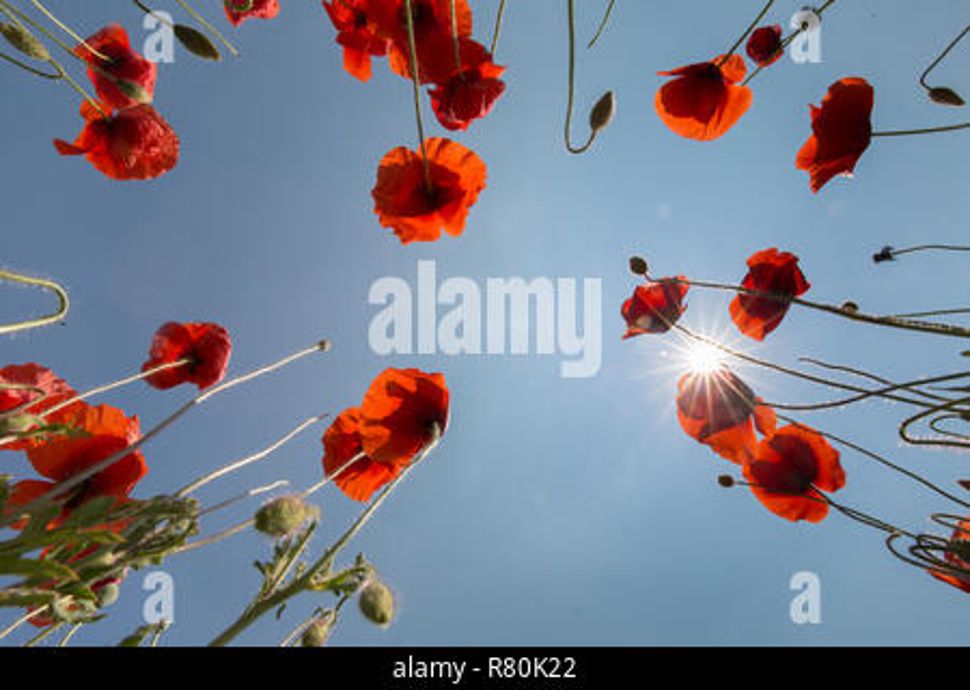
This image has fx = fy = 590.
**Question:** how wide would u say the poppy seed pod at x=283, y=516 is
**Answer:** 1.3 cm

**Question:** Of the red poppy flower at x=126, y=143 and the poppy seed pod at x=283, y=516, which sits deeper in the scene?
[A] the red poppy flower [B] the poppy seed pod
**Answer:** [A]

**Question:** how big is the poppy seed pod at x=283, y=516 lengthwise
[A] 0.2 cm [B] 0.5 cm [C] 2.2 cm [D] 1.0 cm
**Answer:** [C]

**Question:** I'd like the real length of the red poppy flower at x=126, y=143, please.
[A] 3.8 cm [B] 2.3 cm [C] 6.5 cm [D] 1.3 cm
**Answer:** [C]

